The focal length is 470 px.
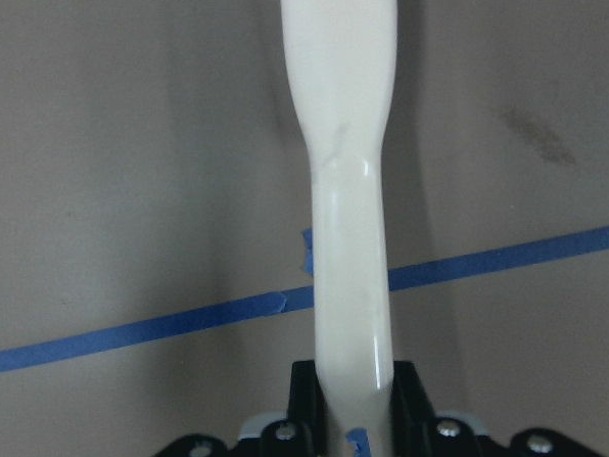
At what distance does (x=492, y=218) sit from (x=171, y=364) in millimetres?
161

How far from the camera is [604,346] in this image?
0.690 feet

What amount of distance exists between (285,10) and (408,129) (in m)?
0.079

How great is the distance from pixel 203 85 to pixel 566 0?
16.0cm

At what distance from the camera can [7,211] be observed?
0.722ft

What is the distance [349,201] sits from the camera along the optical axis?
14.5 centimetres

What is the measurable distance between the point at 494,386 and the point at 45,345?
0.209m

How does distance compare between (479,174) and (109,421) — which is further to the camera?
(109,421)

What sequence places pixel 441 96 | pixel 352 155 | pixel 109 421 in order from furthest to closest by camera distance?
pixel 109 421 > pixel 441 96 > pixel 352 155

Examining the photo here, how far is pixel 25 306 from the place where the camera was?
0.734ft

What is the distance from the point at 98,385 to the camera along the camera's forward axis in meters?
0.225

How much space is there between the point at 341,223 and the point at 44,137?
15.2 cm

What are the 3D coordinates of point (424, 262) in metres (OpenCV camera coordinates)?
(0.054, 0.015, 0.211)

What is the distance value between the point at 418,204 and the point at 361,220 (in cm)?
7.3

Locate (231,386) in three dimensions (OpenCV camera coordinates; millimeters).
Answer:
(-34, 73, 222)

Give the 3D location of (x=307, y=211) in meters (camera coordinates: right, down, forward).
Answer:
(0.001, -0.008, 0.212)

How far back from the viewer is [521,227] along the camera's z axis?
0.208m

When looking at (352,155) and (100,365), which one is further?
(100,365)

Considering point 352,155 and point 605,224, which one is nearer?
point 352,155

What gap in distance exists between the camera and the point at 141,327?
0.221m

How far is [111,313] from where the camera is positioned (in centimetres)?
22.2

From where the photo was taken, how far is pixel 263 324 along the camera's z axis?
0.218 m

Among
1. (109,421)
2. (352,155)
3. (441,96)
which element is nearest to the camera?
(352,155)
